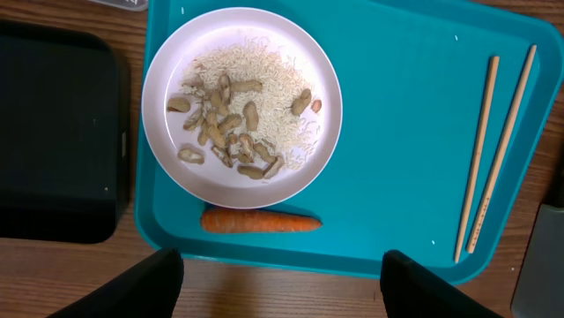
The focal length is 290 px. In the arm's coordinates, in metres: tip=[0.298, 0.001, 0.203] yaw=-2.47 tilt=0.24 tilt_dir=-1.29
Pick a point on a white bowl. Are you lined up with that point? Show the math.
White bowl: at (222, 27)
Where the gripper would land: (263, 148)
Gap right in the picture ≈ -0.037 m
Gap up in the picture ≈ 0.111 m
Picture right, in the arm's axes = (cos(yaw), sin(yaw)) = (cos(-2.47), sin(-2.47)) = (-0.783, -0.622)
Picture up, in the arm's axes = (-sin(yaw), cos(yaw)) = (0.622, -0.783)
Move = gap right * picture right + gap up * picture up = -0.037 * (-0.783, -0.622) + 0.111 * (0.622, -0.783) = (0.098, -0.064) m
Target = tip + move = (0.298, 0.001) + (0.098, -0.064) = (0.396, -0.063) m
Distance to move = sqrt(0.098^2 + (-0.064)^2) = 0.117 m
Lined up (within 0.02 m)? 0.117 >= 0.02, so no
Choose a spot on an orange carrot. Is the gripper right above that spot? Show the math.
Orange carrot: at (222, 221)
Where the gripper would land: (263, 148)
Gap right in the picture ≈ -0.042 m
Gap up in the picture ≈ -0.072 m
Picture right, in the arm's axes = (cos(yaw), sin(yaw)) = (cos(-2.47), sin(-2.47)) = (-0.783, -0.622)
Picture up, in the arm's axes = (-sin(yaw), cos(yaw)) = (0.622, -0.783)
Move = gap right * picture right + gap up * picture up = -0.042 * (-0.783, -0.622) + (-0.072) * (0.622, -0.783) = (-0.012, 0.082) m
Target = tip + move = (0.298, 0.001) + (-0.012, 0.082) = (0.286, 0.083) m
Distance to move = sqrt((-0.012)^2 + 0.082^2) = 0.083 m
Lined up (within 0.02 m)? 0.083 >= 0.02, so no
